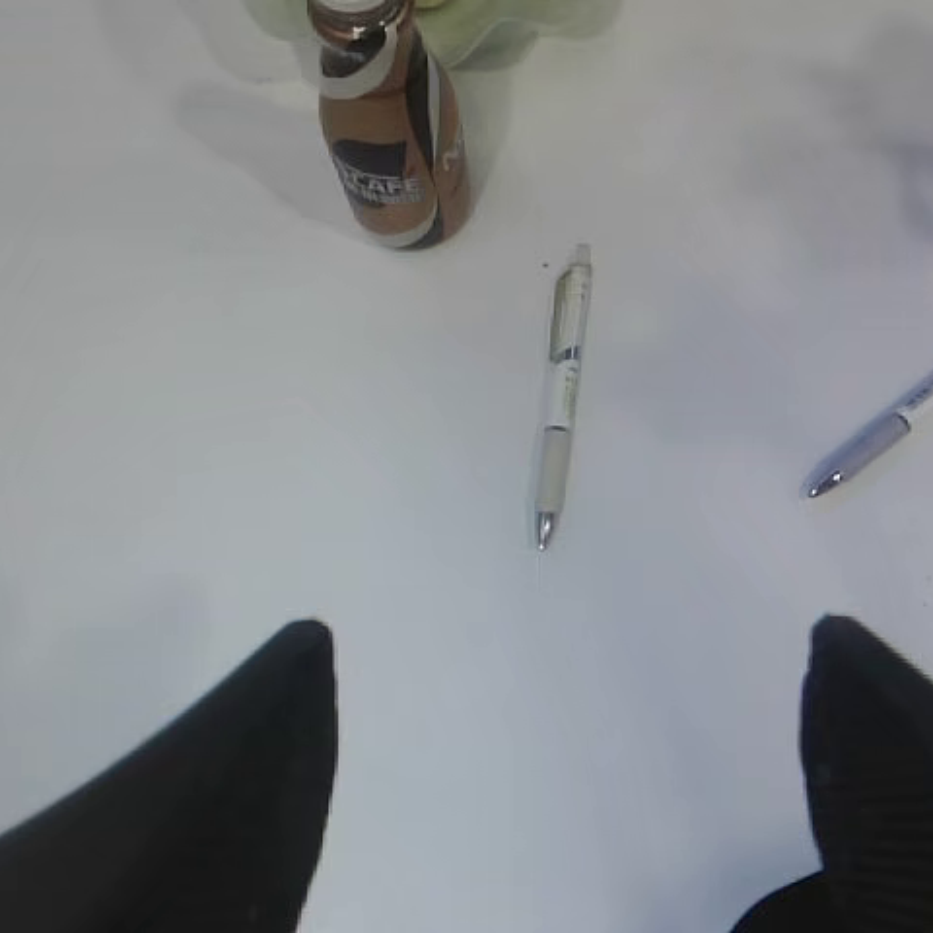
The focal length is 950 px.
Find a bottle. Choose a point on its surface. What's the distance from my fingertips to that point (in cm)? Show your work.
Where the fingertips would meet: at (569, 686), depth: about 12.0 cm
Bottle: at (391, 125), depth: about 37.1 cm
Forward = object depth - fingertip depth = 37.1 - 12.0 = 25.1 cm
Right of the fingertips: about -6.4 cm
Down from the fingertips: about -15.2 cm
Straight-line distance = sqrt(forward^2 + right^2 + down^2) = sqrt(25.1^2 + (-6.4)^2 + (-15.2)^2) = 30.0 cm
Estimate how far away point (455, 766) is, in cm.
38.8
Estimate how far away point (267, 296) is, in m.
0.451
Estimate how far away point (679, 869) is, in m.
0.377
